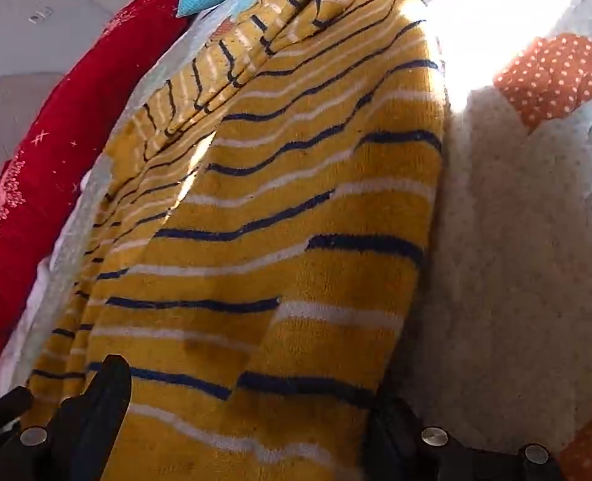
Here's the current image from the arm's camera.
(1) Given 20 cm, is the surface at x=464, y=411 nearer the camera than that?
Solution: Yes
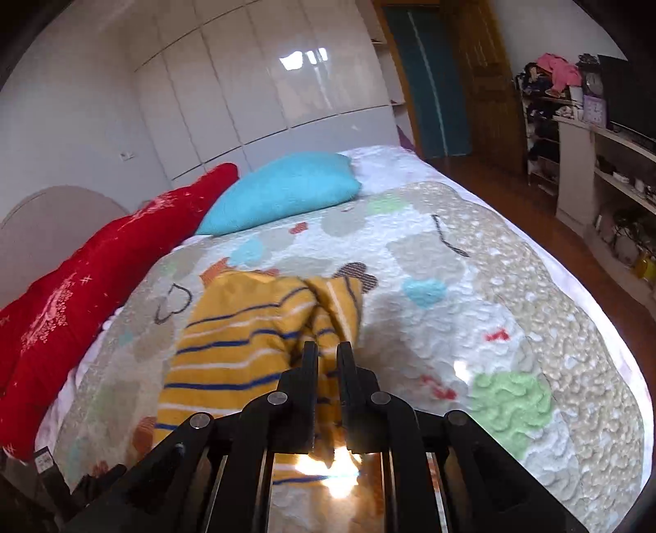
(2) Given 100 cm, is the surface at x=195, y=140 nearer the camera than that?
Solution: No
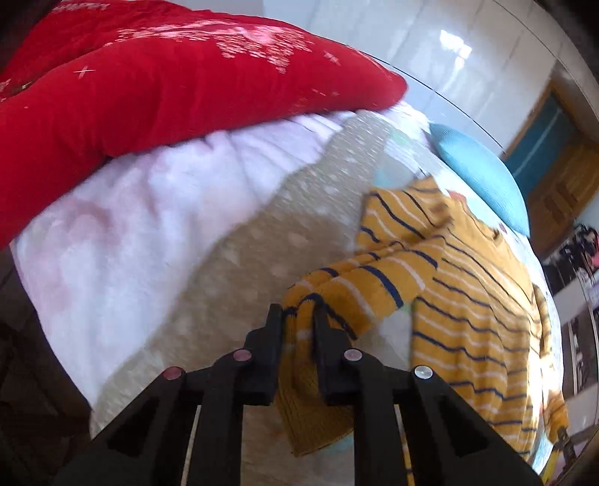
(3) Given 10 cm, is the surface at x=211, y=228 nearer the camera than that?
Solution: No
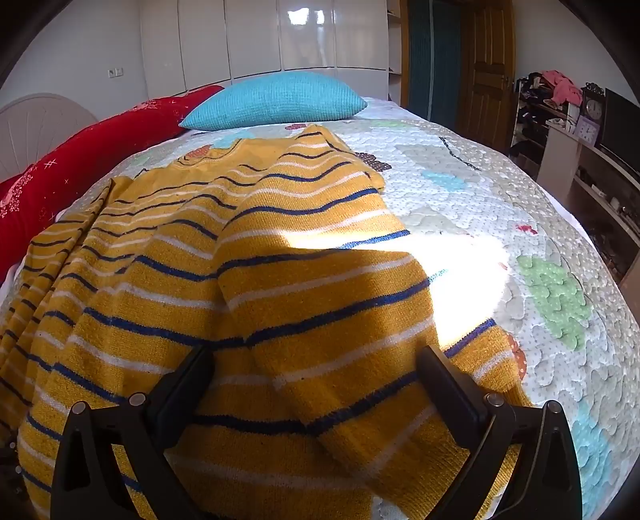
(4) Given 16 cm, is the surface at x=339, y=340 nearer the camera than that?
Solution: Yes
